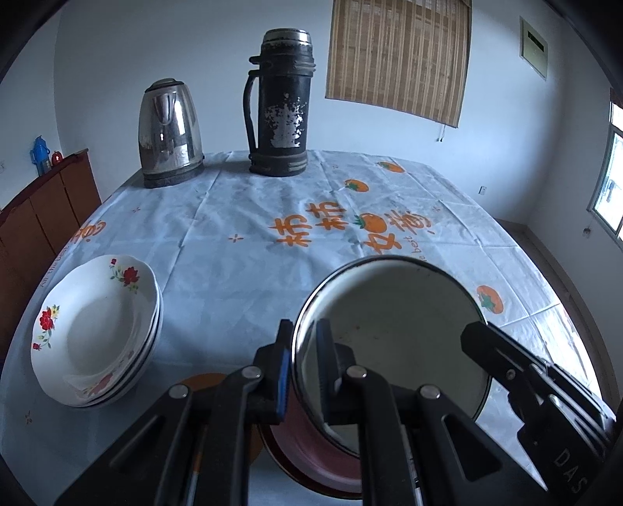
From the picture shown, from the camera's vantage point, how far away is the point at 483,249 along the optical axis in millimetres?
354

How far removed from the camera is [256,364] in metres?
0.087

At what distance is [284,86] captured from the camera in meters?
0.359

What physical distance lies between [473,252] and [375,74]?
1.683m

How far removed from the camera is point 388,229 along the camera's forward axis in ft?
1.185

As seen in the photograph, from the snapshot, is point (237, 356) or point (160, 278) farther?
point (160, 278)

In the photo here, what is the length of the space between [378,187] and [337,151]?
0.268 m

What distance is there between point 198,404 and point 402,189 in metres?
0.552

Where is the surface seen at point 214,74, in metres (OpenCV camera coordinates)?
(-0.630, -1.348, 1.174)

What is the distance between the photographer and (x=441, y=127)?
1.517 m

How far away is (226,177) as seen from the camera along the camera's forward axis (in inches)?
18.63

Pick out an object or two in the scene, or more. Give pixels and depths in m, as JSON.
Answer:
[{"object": "worn black thermos", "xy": [278, 104], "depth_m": 0.383}, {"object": "steel kettle", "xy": [170, 132], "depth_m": 0.391}]

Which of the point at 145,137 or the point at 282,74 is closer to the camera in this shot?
the point at 282,74

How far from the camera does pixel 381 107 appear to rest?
1452mm

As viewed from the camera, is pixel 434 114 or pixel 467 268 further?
pixel 434 114

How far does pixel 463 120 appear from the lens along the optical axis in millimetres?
1446

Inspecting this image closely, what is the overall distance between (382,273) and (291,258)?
174mm

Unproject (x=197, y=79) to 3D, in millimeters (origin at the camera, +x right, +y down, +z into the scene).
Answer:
(-759, -1331, 1177)
